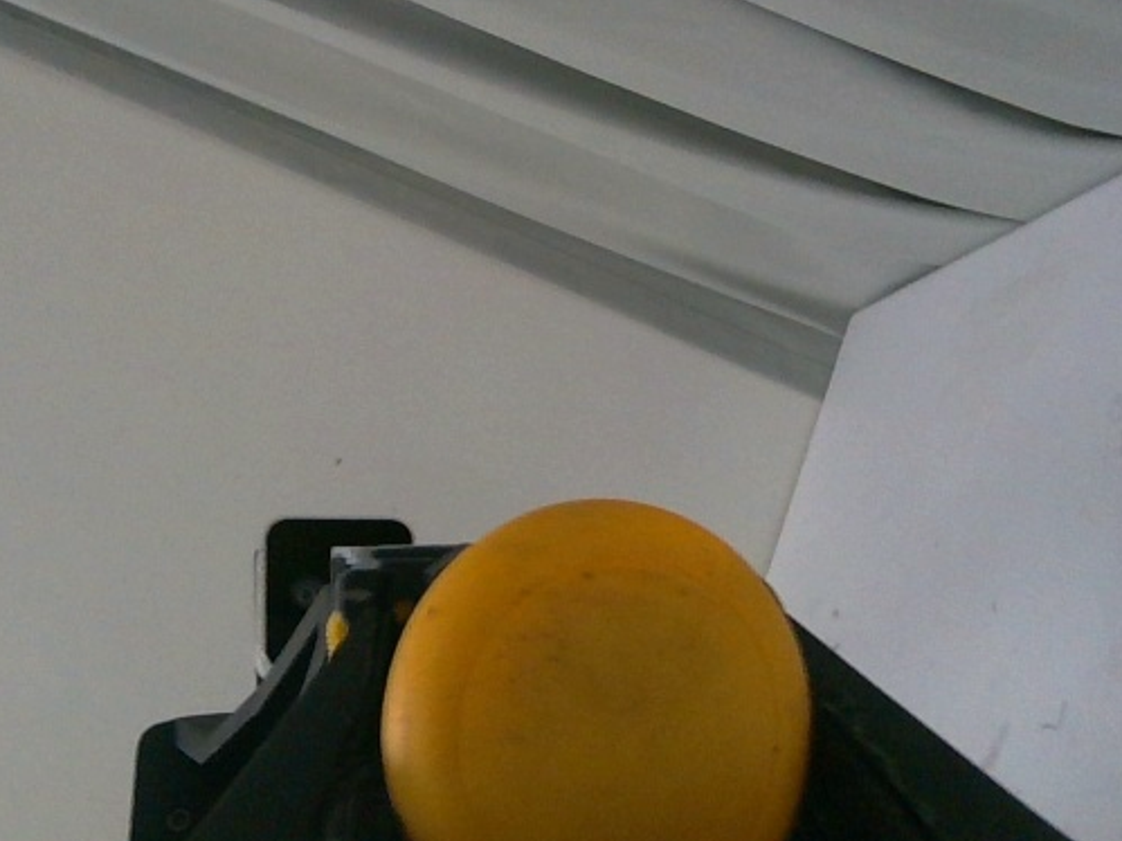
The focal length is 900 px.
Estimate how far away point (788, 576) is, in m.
0.78
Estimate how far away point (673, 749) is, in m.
0.07
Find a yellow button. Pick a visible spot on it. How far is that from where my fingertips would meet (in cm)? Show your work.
Where the fingertips would meet: pixel (521, 619), depth ≈ 10.0 cm
Yellow button: pixel (596, 720), depth ≈ 7.4 cm
Forward = object depth - fingertip depth = 7.4 - 10.0 = -2.6 cm
Right of the fingertips ≈ 0.4 cm
Down from the fingertips ≈ 0.3 cm
Straight-line distance = sqrt(forward^2 + right^2 + down^2) = sqrt((-2.6)^2 + 0.4^2 + 0.3^2) = 2.6 cm
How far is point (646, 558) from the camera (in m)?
0.08
